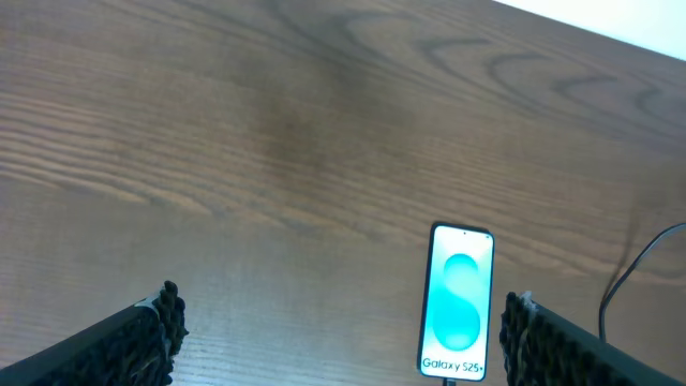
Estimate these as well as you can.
To grab the phone, do I steer left or right?
Answer: right
Determine the axial distance between the fingertips and the phone. Measure in m. Number only.
Answer: 0.21
